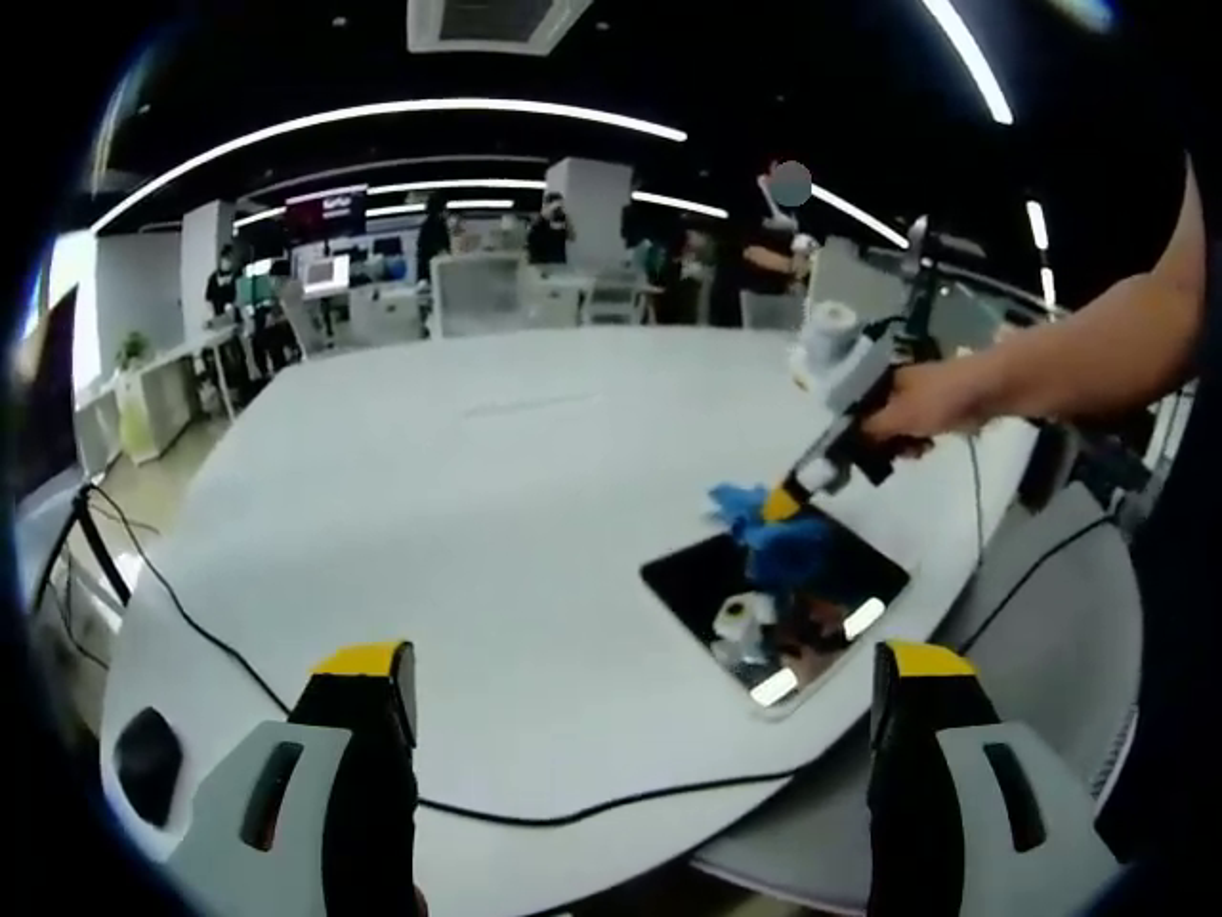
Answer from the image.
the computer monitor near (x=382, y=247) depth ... 253.9 centimeters
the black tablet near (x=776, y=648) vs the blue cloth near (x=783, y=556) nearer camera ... the black tablet
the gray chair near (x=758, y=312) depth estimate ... 166.4 centimeters
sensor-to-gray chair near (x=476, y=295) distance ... 171.0 centimeters
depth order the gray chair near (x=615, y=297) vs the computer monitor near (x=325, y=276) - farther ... the gray chair
